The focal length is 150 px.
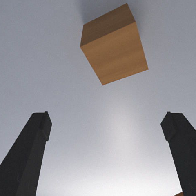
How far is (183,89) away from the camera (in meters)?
0.17

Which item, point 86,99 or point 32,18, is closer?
point 32,18

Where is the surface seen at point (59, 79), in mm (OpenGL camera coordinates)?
(-40, 19, -158)

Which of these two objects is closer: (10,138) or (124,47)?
(124,47)

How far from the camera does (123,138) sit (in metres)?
0.25

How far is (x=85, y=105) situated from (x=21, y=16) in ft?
0.36

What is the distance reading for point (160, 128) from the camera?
22.6cm

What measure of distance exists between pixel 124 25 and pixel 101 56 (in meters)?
0.02

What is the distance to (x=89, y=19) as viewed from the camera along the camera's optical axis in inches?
4.56

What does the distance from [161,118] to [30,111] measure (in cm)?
17.5

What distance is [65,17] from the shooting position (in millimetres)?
115

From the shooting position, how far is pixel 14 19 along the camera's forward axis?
115 mm

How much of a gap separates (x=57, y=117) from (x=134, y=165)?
22.0cm

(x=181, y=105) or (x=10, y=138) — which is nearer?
(x=181, y=105)

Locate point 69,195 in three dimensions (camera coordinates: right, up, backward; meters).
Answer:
(-0.104, -0.353, -0.548)

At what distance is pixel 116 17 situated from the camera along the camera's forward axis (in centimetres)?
9.9

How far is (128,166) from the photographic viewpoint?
0.34 m
